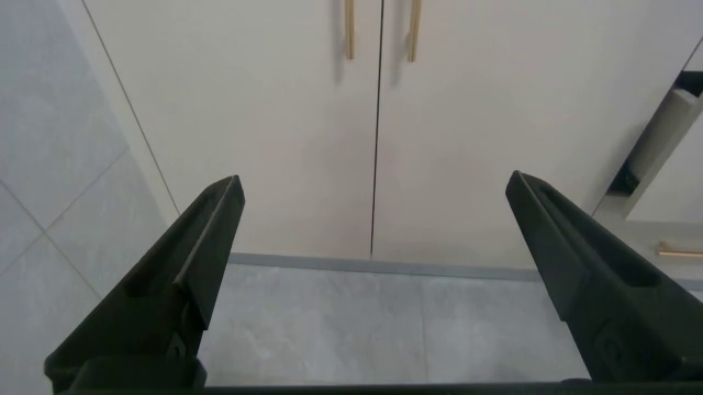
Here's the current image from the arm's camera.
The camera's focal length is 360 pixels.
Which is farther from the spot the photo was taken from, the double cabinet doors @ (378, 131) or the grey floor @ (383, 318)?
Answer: grey floor
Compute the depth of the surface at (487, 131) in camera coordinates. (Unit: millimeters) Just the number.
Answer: 549
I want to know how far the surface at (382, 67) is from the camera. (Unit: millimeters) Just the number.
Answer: 498
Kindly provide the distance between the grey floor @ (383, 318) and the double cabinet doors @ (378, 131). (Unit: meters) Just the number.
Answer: 0.447
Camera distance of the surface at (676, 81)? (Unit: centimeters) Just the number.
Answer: 49.0
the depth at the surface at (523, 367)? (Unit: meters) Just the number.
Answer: 0.717
